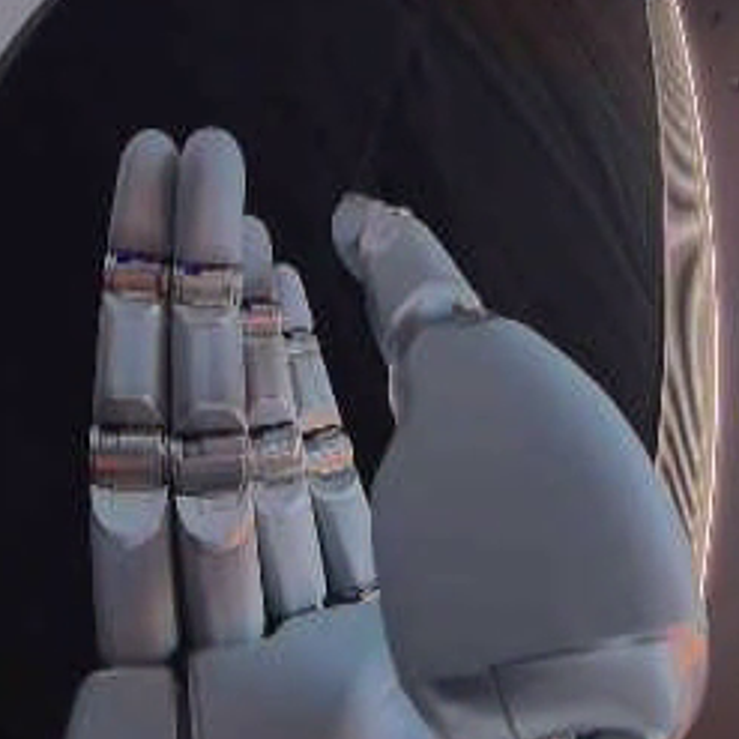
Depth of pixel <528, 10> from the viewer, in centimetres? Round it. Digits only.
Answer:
107
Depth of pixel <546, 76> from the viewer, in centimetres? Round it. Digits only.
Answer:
110
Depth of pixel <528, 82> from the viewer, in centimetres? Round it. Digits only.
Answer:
104
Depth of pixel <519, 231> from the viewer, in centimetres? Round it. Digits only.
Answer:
98
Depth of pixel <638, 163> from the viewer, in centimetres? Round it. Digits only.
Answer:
154
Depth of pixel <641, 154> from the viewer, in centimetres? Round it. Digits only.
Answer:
157
